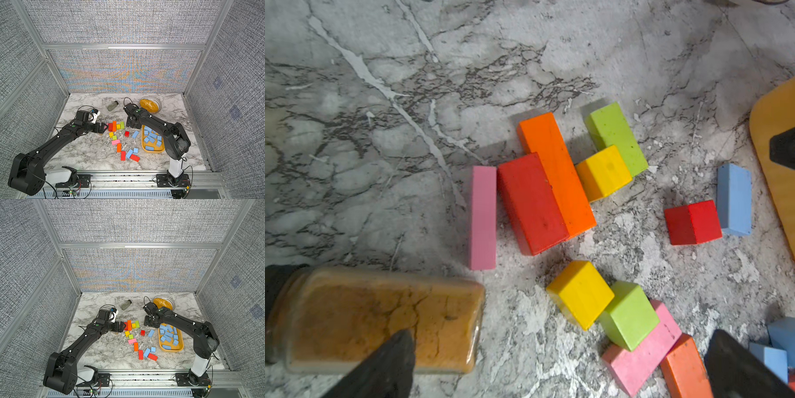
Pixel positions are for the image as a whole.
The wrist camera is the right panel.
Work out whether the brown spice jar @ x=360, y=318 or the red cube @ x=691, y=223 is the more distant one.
Of the two, the brown spice jar @ x=360, y=318 and the red cube @ x=691, y=223, the farther is the red cube.

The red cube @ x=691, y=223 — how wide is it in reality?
The true width of the red cube @ x=691, y=223 is 1.5 inches.

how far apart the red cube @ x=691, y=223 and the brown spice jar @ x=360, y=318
The distance separating the red cube @ x=691, y=223 and the brown spice jar @ x=360, y=318 is roughly 8.7 inches.

